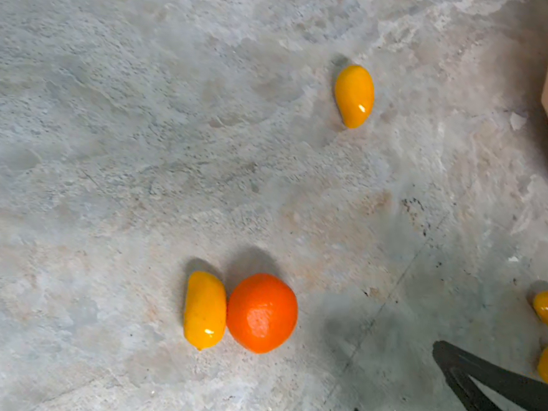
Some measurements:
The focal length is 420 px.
I want to know how far the tangerine at pixel (x=263, y=304) is from the camera. A rough figure will do.
9 inches.
the tangerine at pixel (x=263, y=304) broader than 3 inches
Write 1 for yes and 0 for no.
0
